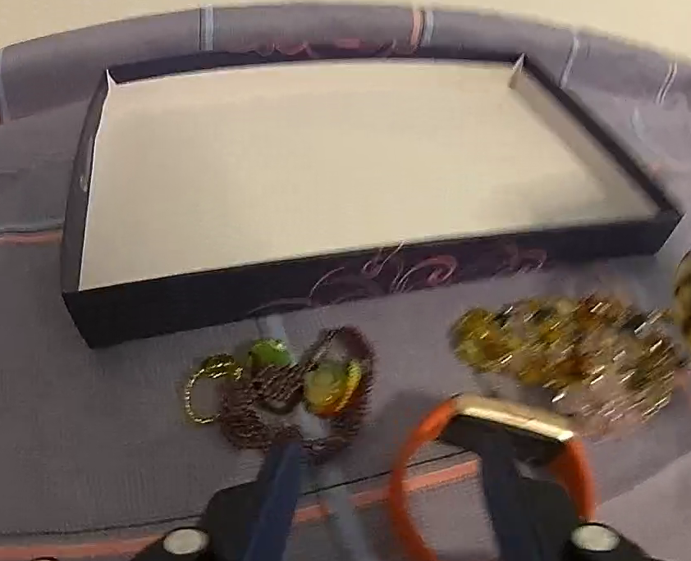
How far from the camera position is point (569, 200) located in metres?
0.269

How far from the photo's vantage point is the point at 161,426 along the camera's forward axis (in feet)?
0.515

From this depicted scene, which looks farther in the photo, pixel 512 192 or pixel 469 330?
pixel 512 192

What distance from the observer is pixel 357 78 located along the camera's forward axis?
0.319 m

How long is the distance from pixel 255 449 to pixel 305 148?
6.74 inches

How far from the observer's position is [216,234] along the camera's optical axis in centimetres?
21.8

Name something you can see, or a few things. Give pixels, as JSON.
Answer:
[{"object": "orange watch band", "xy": [426, 432]}, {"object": "tortoiseshell bangle", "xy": [690, 296]}]

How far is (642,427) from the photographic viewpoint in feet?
0.559

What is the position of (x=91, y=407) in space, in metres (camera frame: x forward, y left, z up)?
(0.158, 0.090, -0.043)

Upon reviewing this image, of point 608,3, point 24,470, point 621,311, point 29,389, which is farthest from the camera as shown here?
point 608,3

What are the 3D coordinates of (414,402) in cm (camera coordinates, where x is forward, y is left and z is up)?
(17.3, -2.4, -4.3)

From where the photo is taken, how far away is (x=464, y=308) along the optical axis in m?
0.205

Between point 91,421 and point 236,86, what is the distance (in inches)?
8.83

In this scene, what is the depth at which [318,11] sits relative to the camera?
1.143 feet

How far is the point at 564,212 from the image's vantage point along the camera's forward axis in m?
0.260

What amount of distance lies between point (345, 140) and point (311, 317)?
126 mm

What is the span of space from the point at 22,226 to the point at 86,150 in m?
0.050

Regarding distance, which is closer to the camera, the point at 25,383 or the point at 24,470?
the point at 24,470
